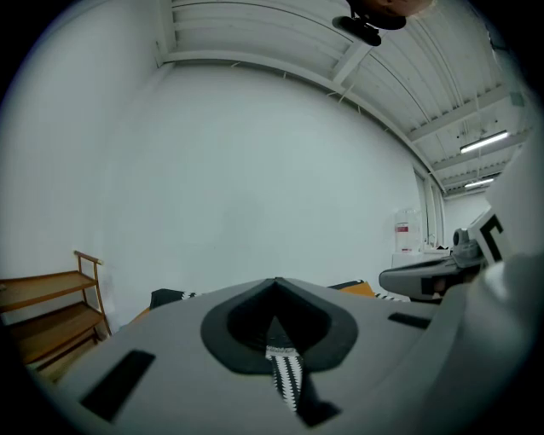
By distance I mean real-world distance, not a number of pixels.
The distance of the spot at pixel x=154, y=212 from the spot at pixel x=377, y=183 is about 75.8 inches.
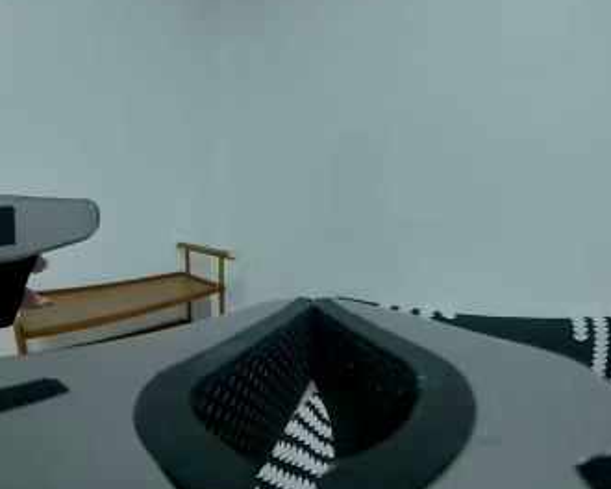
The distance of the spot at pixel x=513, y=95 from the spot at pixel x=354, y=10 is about 27.2 inches.
